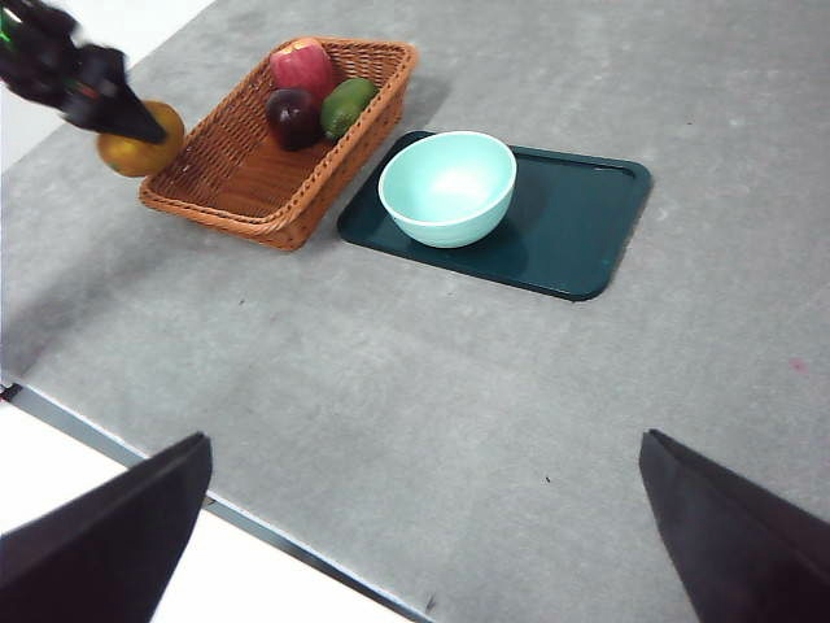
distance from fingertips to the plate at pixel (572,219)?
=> 43.4 cm, roughly.
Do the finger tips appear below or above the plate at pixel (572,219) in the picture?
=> In the picture, the finger tips are below the plate at pixel (572,219).
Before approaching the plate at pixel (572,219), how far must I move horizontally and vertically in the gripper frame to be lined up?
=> You'd move 13.1 cm to the right and 4.2 cm down.
